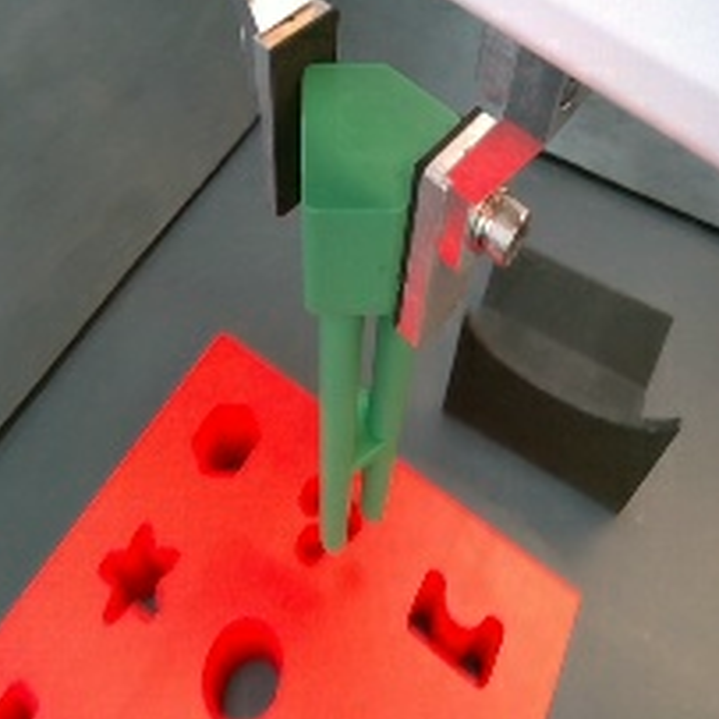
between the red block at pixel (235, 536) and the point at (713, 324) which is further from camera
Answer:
the point at (713, 324)
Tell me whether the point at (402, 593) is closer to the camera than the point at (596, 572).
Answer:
yes
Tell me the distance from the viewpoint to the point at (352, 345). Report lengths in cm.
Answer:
16.2 cm
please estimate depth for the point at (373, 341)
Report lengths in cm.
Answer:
40.7 cm
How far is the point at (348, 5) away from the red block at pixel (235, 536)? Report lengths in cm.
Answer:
49.3 cm
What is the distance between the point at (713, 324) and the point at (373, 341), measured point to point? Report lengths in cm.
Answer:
25.5 cm
